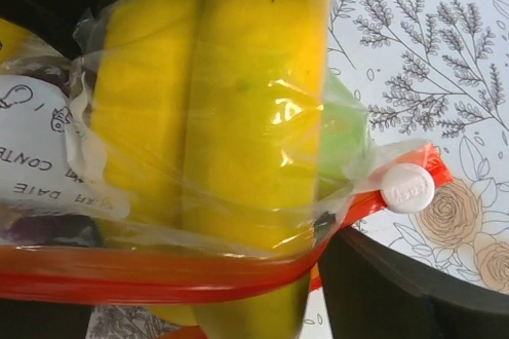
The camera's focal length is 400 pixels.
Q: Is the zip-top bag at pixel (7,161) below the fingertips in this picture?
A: No.
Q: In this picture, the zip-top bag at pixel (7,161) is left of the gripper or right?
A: For the zip-top bag at pixel (7,161), it's left.
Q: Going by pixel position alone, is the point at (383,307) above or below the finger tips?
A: In the photo, the point at (383,307) is below the finger tips.
